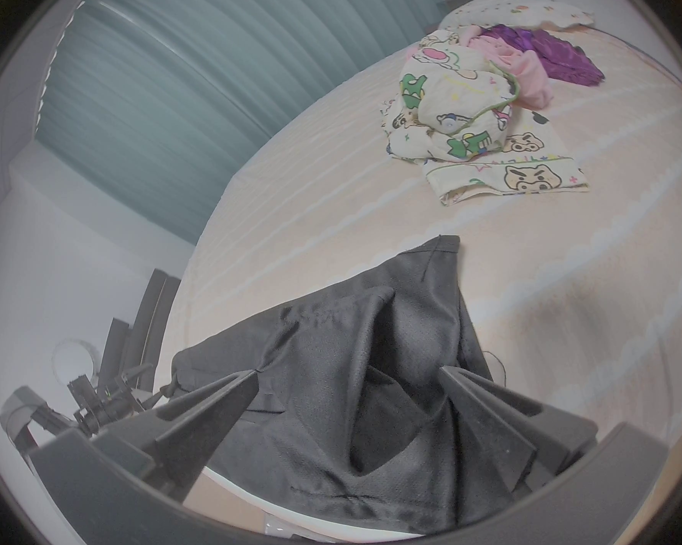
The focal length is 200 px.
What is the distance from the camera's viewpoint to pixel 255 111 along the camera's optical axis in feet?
3.631

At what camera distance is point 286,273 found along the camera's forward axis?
0.863 feet

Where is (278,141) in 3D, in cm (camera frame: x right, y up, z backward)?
(-29.7, 61.8, -81.5)

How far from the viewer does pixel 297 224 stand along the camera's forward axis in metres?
0.305

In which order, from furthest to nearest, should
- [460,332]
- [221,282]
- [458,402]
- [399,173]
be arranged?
[221,282] > [399,173] > [460,332] > [458,402]

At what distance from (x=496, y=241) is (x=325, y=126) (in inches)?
22.12

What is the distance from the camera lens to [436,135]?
0.167 metres

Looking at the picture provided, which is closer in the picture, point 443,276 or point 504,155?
point 443,276

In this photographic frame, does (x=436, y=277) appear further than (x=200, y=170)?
No

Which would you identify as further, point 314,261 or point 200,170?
point 200,170

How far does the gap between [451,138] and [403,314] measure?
17.5 cm

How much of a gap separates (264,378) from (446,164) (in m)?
0.291

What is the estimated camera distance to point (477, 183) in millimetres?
138

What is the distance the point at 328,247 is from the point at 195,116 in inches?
69.15

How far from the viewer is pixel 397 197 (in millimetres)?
206

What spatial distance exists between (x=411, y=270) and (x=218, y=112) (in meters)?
1.757

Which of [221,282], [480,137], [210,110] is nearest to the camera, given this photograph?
[480,137]

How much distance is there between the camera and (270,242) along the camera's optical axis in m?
0.331

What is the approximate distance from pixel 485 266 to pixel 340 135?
0.414 m

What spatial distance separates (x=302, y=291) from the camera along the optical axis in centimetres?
22.7

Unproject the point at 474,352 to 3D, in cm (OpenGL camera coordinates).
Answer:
(8.3, -5.0, -10.5)

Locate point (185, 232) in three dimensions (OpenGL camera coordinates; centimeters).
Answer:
(-185.6, 47.6, -198.9)

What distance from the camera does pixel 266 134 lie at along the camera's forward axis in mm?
1263
